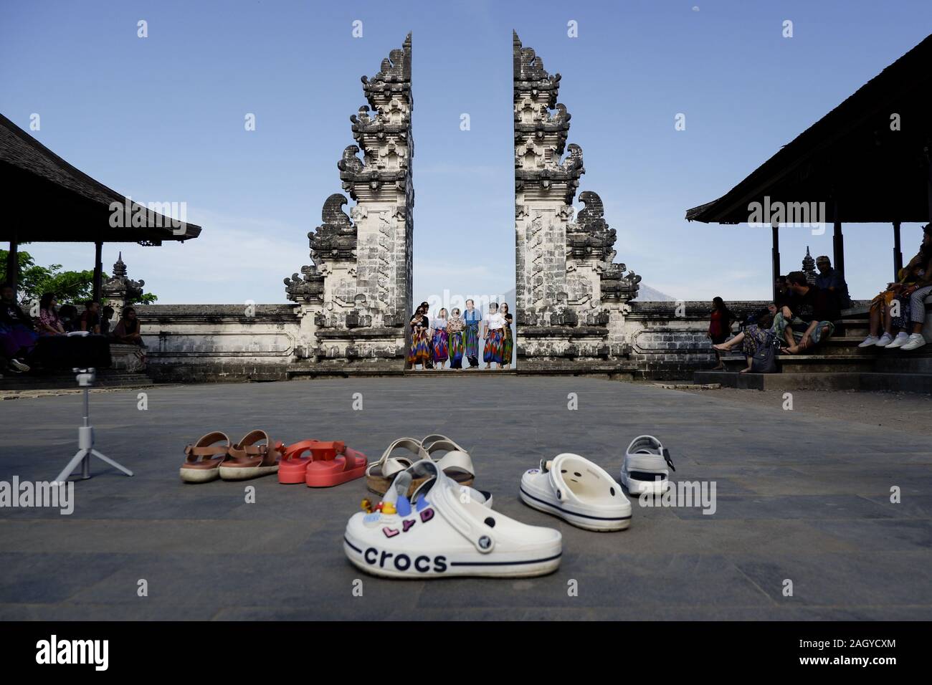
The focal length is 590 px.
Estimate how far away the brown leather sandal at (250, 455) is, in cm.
291.0
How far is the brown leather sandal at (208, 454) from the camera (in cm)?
288.5
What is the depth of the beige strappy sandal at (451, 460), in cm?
252.0
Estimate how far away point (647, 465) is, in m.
2.516
